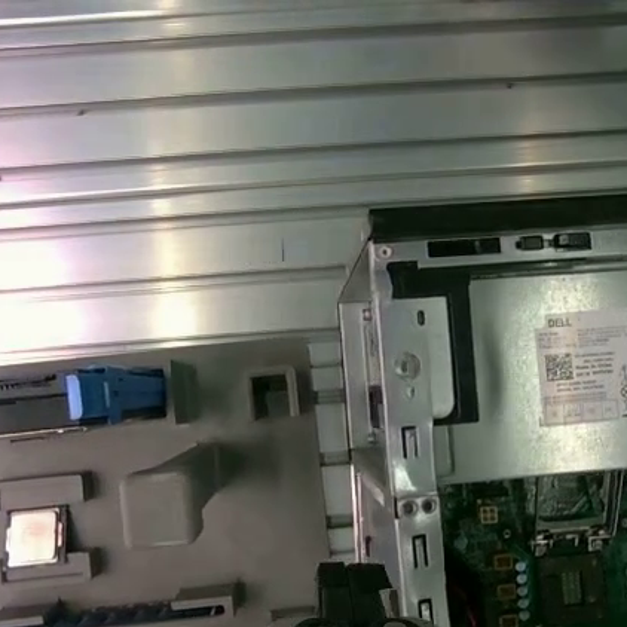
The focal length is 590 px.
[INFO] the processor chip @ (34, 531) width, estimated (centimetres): 3
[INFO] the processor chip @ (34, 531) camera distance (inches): 14
